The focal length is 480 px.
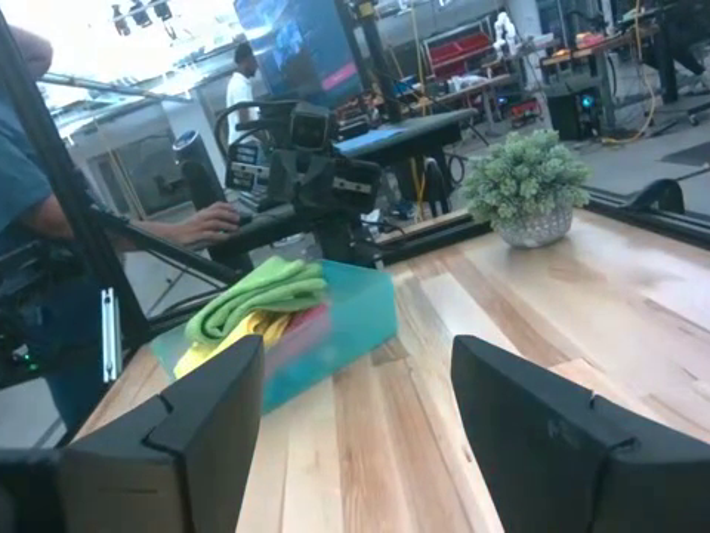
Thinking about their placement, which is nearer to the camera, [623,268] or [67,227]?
[623,268]

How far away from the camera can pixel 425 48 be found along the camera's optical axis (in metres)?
4.15

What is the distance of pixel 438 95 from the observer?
14.022 ft

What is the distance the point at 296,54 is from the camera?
1241 mm

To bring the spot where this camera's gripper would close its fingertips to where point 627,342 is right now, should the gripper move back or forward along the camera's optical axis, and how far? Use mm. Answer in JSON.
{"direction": "forward", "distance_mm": 309}

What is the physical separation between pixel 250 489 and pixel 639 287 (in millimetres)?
411

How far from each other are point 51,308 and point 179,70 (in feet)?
13.60

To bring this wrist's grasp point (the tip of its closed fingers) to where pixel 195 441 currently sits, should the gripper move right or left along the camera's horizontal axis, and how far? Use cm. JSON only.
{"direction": "left", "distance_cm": 2.2}

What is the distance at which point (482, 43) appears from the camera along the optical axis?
4.29 m

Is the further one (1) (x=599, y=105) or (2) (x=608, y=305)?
(1) (x=599, y=105)

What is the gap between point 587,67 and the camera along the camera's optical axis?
4.41 metres

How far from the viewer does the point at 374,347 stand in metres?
0.53

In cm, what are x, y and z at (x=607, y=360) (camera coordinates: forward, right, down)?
(40.6, 20.3, 7.6)

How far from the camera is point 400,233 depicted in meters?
0.85

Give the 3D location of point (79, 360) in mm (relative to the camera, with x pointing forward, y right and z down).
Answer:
(775, -470, 160)

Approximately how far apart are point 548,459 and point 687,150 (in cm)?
453.7

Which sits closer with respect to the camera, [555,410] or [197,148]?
[555,410]

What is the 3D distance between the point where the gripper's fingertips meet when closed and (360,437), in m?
0.32

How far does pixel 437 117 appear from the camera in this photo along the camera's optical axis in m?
1.25

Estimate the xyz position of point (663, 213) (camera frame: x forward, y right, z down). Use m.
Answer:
(0.605, 0.367, -0.063)

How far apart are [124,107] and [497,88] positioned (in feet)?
11.02

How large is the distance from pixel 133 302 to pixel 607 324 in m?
0.66

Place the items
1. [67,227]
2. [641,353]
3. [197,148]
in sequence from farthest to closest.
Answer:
[197,148], [67,227], [641,353]

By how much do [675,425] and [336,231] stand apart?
0.51 metres

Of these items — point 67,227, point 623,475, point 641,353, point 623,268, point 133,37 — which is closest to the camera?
point 623,475

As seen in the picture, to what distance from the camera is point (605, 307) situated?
477 millimetres

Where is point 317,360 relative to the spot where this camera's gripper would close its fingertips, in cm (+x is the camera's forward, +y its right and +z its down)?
(38.6, -4.1, 7.8)
